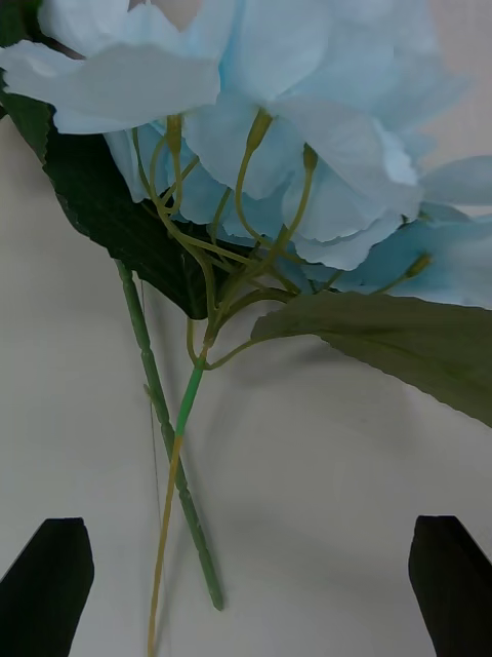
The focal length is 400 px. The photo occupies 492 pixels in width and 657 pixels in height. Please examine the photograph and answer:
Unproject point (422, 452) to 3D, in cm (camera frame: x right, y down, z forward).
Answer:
(7.7, 5.2, 16.9)

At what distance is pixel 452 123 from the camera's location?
0.501ft

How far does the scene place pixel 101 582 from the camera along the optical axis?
0.21 m

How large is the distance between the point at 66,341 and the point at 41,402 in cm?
3.5

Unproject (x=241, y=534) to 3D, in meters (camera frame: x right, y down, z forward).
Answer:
(0.000, 0.096, 0.189)

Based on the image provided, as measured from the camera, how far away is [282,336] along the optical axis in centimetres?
17.2

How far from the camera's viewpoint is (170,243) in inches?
6.08

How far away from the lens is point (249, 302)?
0.554 feet

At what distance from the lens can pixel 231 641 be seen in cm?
19.6

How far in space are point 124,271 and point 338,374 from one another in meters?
0.10

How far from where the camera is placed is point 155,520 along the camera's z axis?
0.20 m

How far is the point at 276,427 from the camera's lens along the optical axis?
0.18 metres

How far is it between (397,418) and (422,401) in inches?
0.49

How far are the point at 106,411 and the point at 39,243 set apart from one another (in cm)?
8.5

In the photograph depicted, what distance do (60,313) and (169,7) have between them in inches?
5.55

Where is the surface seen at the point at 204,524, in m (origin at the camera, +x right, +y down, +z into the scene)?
(-0.017, 0.092, 0.191)

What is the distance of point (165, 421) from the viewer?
18.6 centimetres

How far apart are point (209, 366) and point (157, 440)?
46mm
